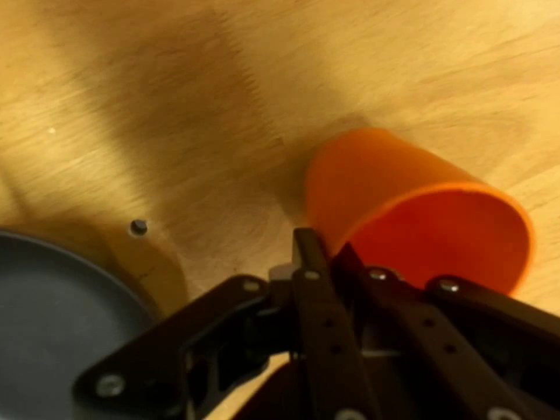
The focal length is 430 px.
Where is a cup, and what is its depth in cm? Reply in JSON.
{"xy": [388, 166], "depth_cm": 16.6}
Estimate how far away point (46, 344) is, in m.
0.232
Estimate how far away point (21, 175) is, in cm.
21.7
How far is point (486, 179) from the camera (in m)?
0.240
